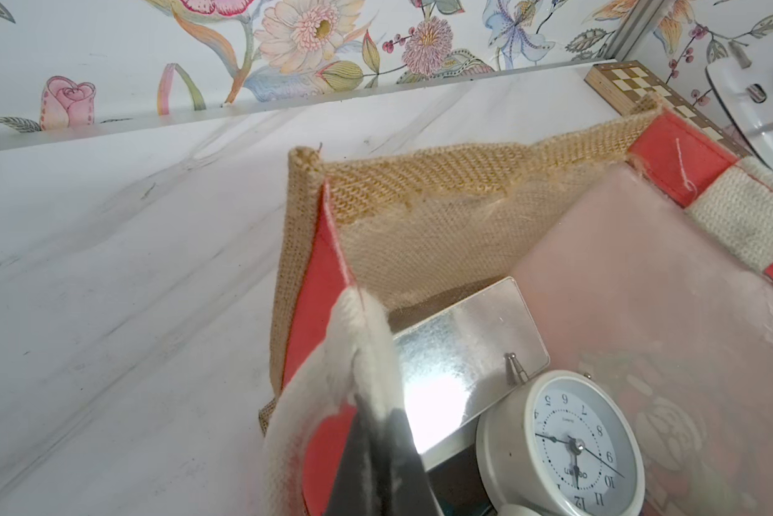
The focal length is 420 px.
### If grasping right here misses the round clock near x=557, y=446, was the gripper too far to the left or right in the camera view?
Left

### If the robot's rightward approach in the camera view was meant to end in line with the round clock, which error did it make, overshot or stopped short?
Stopped short

